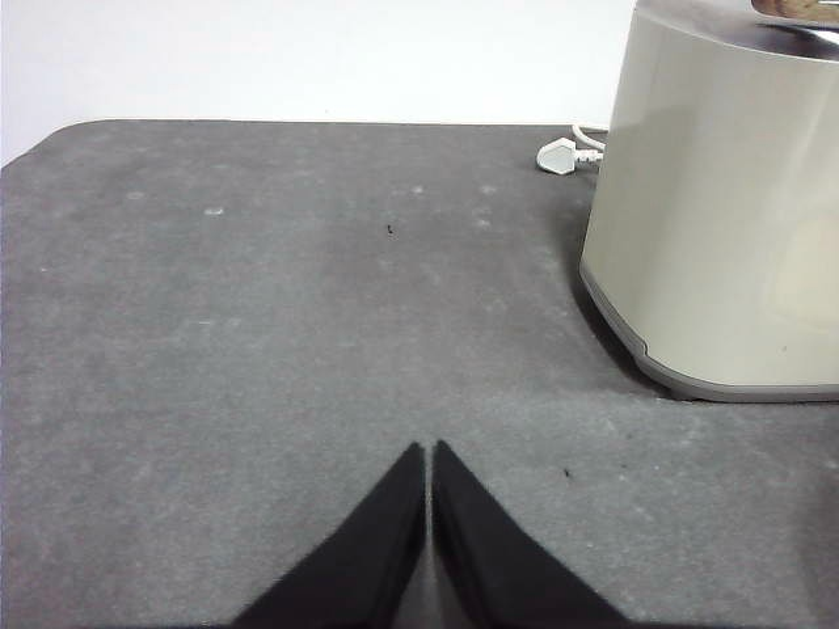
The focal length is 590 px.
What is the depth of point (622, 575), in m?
0.234
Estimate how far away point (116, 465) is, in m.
0.269
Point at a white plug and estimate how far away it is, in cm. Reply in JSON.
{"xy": [560, 156], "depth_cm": 59.0}
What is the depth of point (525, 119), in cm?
73.9
